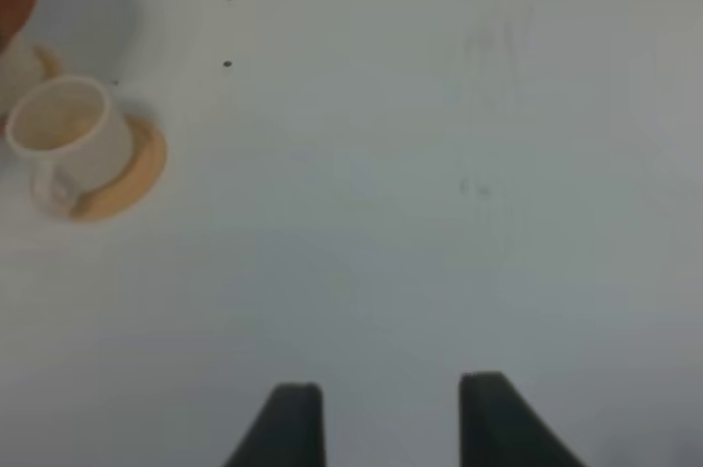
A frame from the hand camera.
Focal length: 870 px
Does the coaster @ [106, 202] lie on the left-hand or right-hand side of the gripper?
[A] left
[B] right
A
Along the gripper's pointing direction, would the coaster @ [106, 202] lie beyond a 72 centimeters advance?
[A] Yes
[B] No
B
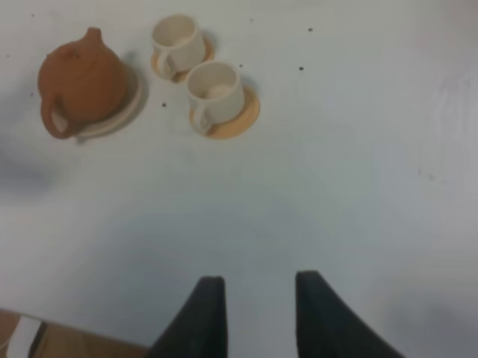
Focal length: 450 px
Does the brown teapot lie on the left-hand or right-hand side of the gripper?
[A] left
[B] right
A
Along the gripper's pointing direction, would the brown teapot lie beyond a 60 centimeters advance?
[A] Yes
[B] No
B
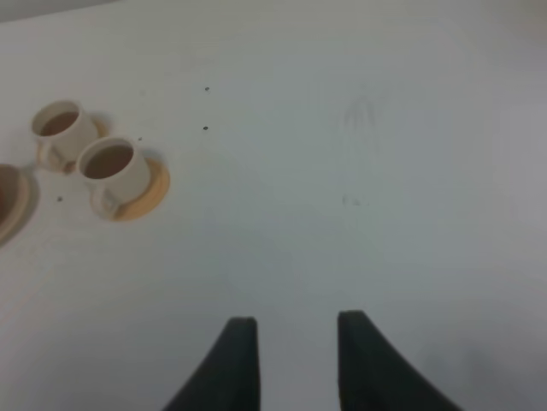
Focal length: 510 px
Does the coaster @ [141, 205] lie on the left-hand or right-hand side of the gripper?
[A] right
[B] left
B
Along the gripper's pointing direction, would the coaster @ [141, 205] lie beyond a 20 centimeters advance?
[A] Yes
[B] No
A
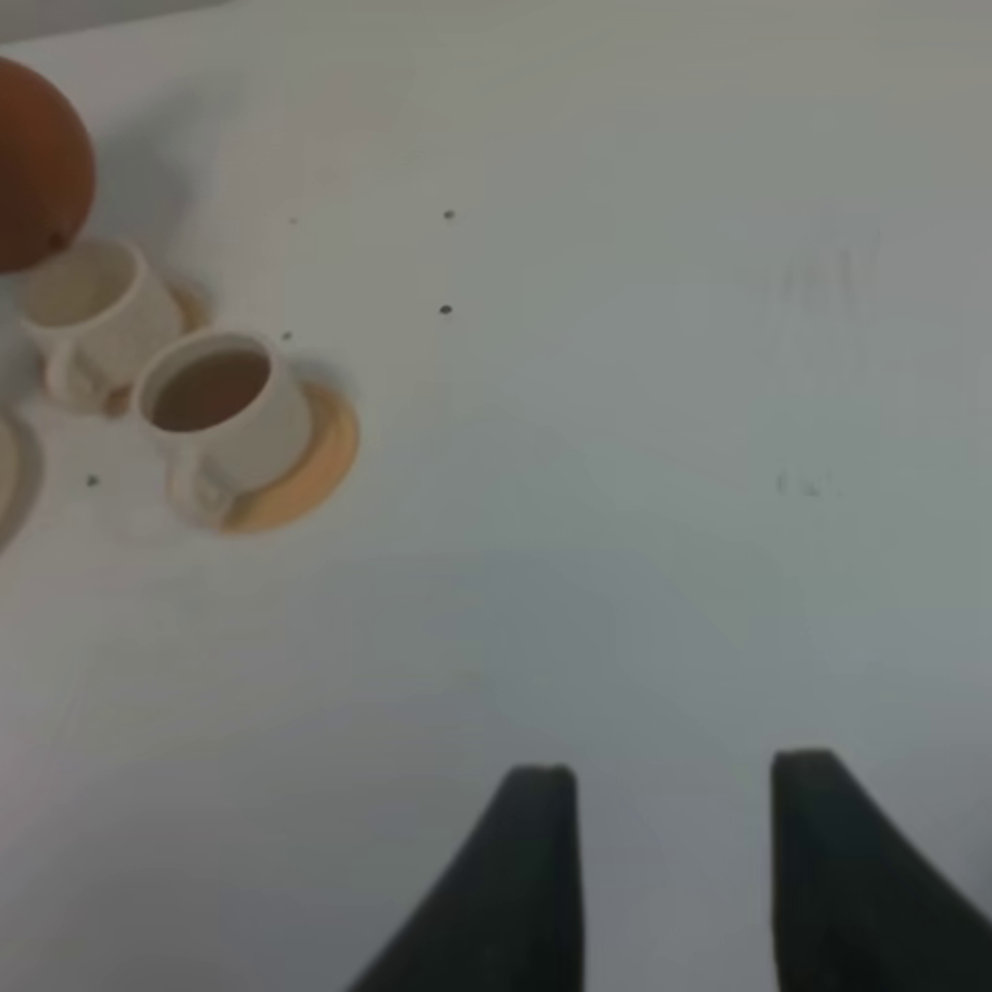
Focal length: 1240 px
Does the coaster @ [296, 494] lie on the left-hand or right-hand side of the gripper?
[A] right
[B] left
B
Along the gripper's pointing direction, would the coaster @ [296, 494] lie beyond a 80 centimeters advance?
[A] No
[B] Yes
A
